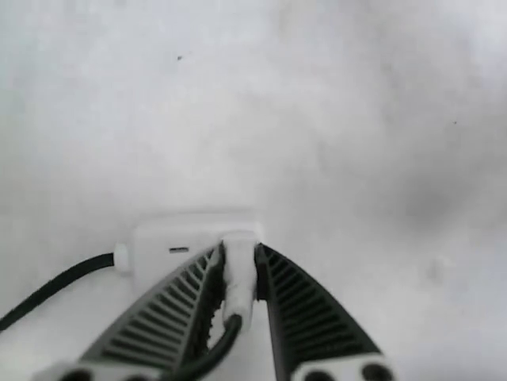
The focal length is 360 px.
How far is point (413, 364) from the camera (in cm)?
16.7
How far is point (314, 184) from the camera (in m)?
0.15
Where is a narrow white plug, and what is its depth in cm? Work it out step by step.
Location: (240, 271)
Edges: (225, 281), (256, 281)
Size in the image = 256 − 225 = 31 px
True size ≈ 1.0 cm
Distance from the camera = focal length × true size / size in the image = 360 × 1.0 / 31 = 11.6 cm
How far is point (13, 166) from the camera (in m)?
0.14
